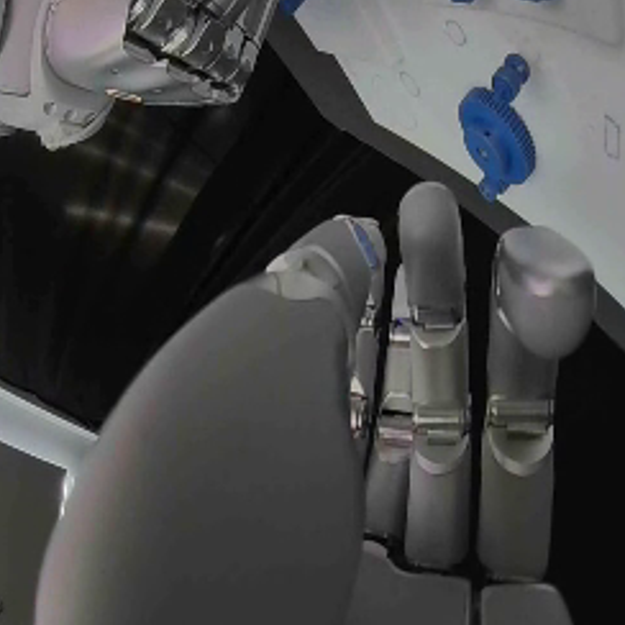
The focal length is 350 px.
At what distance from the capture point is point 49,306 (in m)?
0.816

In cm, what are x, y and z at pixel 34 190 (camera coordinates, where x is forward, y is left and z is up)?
(63.8, 64.1, 24.2)

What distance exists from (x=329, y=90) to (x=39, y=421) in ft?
4.046

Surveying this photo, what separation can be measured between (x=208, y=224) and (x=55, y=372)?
2.326 feet

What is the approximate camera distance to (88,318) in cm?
87.2

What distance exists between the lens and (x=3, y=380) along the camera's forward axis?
3.070 feet

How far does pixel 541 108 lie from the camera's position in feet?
0.508

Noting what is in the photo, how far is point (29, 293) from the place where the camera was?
775mm

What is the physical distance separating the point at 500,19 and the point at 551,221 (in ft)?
0.420

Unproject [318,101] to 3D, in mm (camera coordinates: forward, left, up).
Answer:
(617, -16, 319)

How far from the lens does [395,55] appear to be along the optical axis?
0.250 m

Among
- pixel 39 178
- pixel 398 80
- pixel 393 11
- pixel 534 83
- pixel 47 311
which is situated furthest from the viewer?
pixel 47 311

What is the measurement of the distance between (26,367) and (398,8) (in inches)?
50.42

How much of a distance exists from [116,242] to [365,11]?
0.749 m

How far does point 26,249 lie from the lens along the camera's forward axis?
2.310ft

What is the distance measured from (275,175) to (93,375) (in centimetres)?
79.5

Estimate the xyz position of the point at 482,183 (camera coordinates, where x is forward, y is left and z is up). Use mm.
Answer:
(238, -127, 78)

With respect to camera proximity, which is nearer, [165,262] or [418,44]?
[418,44]

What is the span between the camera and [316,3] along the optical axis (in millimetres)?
270

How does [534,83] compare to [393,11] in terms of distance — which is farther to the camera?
[393,11]

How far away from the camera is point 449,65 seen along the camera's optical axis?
0.204 m

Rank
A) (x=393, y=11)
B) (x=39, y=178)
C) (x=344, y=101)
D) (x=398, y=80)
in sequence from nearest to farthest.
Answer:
(x=393, y=11)
(x=398, y=80)
(x=344, y=101)
(x=39, y=178)

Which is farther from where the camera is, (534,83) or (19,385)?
(19,385)
